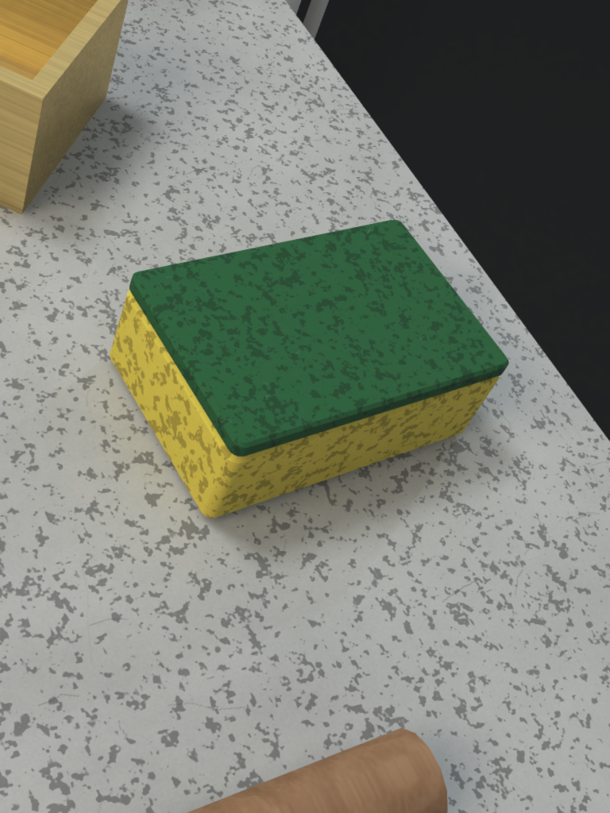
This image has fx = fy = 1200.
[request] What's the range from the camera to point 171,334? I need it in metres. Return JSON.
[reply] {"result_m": 0.326}
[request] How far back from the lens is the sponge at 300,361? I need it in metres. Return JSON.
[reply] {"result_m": 0.335}
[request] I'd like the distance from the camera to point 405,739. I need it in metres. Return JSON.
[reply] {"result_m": 0.287}
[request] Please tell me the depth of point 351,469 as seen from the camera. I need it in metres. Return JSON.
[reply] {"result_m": 0.361}
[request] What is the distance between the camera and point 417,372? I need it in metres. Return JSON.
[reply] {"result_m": 0.347}
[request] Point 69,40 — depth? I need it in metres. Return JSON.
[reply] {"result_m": 0.375}
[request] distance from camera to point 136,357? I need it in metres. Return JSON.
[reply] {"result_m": 0.345}
